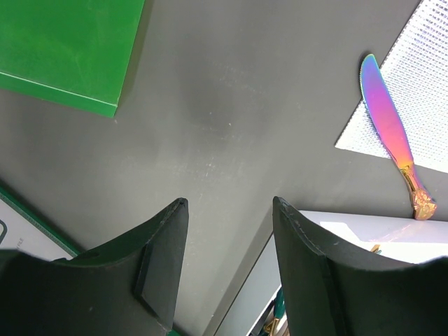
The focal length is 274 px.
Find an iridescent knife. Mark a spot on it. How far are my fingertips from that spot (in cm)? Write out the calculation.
Where the fingertips would meet: pixel (229, 203), depth ≈ 14.9 cm
Iridescent knife: pixel (392, 139), depth ≈ 21.3 cm
Ahead = object depth - fingertip depth = 21.3 - 14.9 = 6.4 cm
Right of the fingertips ≈ 12.9 cm
Down from the fingertips ≈ -4.2 cm
Total distance = √(ahead² + right² + down²) = √(6.4² + 12.9² + (-4.2)²) = 15.0 cm
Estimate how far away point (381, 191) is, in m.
0.252
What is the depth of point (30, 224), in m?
0.150
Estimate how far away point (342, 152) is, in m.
0.210
